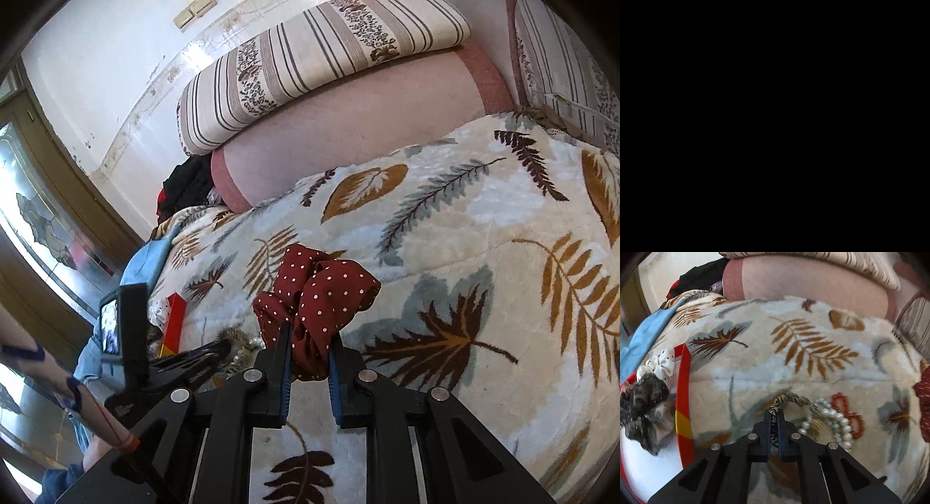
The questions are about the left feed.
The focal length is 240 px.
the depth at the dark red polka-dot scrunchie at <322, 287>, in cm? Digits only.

10.8

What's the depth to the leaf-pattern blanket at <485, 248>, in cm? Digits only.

17.8

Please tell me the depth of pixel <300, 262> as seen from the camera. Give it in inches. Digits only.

5.0

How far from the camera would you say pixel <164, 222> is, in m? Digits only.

0.761

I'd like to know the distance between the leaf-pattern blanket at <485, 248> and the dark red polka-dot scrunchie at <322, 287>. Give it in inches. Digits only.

7.0

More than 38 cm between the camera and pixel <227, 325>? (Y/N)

N

